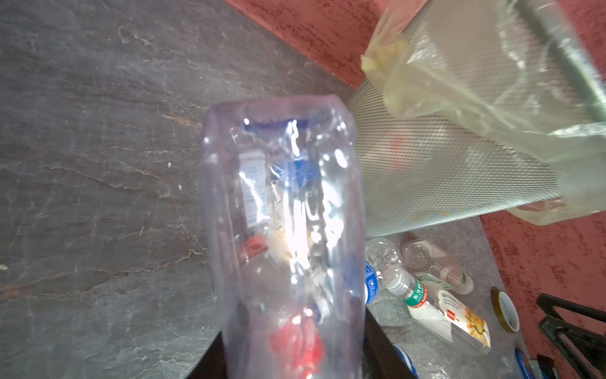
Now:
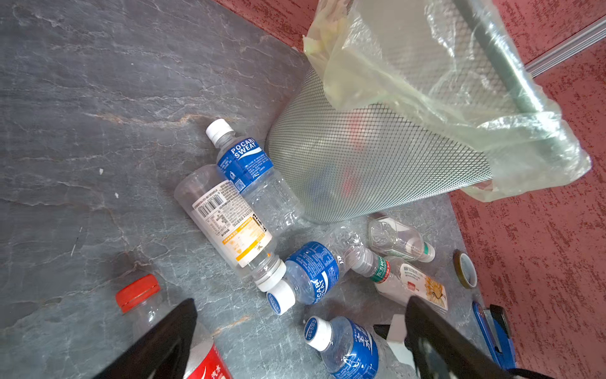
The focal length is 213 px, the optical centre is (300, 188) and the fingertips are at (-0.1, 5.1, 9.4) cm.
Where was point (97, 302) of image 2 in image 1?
[156, 282]
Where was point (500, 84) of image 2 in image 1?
[573, 95]
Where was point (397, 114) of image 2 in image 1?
[455, 126]
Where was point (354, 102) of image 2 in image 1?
[415, 111]
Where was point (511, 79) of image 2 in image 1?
[586, 89]
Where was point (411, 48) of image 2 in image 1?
[476, 65]
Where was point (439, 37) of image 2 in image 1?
[510, 51]
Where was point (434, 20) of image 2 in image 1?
[505, 37]
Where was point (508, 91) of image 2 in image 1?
[582, 101]
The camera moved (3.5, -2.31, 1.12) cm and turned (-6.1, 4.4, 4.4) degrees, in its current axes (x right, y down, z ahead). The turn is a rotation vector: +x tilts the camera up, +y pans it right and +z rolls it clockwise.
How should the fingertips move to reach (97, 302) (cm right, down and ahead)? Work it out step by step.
Match in image 1: (156, 282)
Lens distortion: small
With the camera's turn undone = (156, 282) rotated by (6.1, -4.4, -4.4) degrees = (145, 272)
Parallax in x = 145 - 97 = 48 px
Pixels from centre = 145 - 300 = -155 px
Depth = (focal length × move right - pixels from centre × move ahead) / parallax = (213 × 3.5 - (-155) × 1.12) / 48 = (745.5 - (-173.6)) / 48 = 919.1 / 48 = 19.1 cm
Right of the camera ≈ -18.3 cm
Down from the camera ≈ 9.6 cm
Offset = (right, down, depth) - fingertips = (-18.3, 9.6, 19.1) - (-0.1, 5.1, 9.4) = (-18.2, 4.5, 9.7) cm
Between the fingers? no
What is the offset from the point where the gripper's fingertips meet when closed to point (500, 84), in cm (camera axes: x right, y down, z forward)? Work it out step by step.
Match in image 1: (573, 95)
Lens distortion: small
With the camera's turn undone = (573, 95) rotated by (6.1, -4.4, -4.4) degrees = (539, 57)
Parallax in x = 539 - 500 = 39 px
Pixels from centre = 539 - 300 = 239 px
Depth = (focal length × move right - pixels from centre × move ahead) / parallax = (213 × 3.5 - 239 × 1.12) / 39 = (745.5 - 267.68) / 39 = 477.82 / 39 = 12.3 cm
Right of the camera ≈ 11.6 cm
Down from the camera ≈ -5.6 cm
Offset = (right, down, depth) - fingertips = (11.6, -5.6, 12.3) - (-0.1, 5.1, 9.4) = (11.7, -10.7, 2.9) cm
Between the fingers? no
